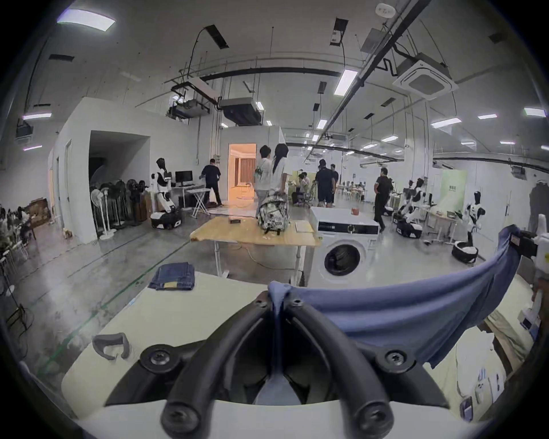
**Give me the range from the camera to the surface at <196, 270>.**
1.862 metres

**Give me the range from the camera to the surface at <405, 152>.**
4.804 metres

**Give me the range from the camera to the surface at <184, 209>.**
4.656 metres

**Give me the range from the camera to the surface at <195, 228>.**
3.350 metres

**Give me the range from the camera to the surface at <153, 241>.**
2.489 metres

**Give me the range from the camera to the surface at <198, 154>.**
5.270 metres

